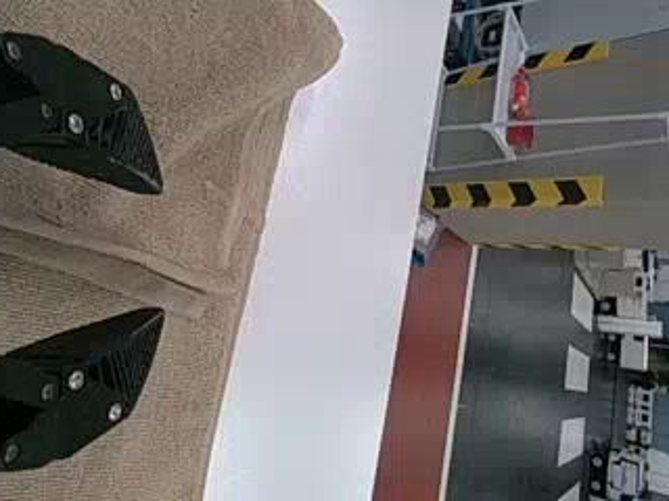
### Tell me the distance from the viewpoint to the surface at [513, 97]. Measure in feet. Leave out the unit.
6.0

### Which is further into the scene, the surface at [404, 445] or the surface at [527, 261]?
surface at [527, 261]

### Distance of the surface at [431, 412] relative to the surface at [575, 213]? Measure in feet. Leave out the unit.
4.4

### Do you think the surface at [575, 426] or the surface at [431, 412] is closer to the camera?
surface at [431, 412]

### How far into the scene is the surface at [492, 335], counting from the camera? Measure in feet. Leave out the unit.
11.2

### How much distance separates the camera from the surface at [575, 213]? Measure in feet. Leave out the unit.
6.6

